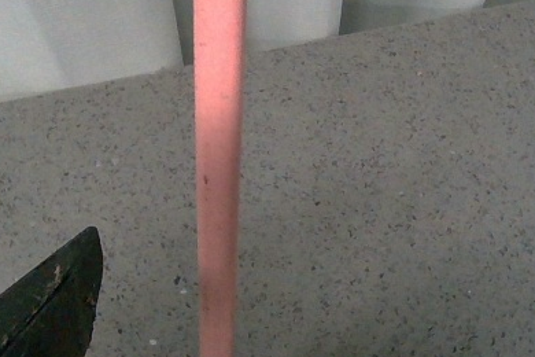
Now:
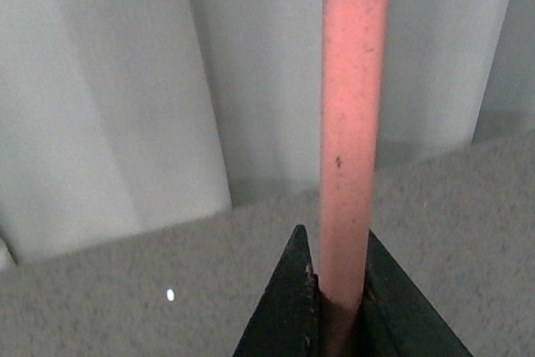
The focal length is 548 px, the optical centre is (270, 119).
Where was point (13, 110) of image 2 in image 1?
out of view
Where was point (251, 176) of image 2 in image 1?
hidden
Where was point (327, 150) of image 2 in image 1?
moved
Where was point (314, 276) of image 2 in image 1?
on the gripper
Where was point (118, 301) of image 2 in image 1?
[31, 167]
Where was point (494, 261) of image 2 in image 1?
[498, 143]
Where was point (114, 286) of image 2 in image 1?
[27, 149]
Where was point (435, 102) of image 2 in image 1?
out of view
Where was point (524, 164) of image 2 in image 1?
out of view
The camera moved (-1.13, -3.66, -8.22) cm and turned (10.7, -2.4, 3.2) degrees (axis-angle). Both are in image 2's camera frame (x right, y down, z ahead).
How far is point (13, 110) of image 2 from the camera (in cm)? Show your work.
Same point in image 1: out of view, so can't triangulate
Estimated depth ≈ 33.5 cm
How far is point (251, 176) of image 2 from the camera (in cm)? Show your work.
Same point in image 1: hidden, so can't triangulate
Estimated depth ≈ 45.4 cm
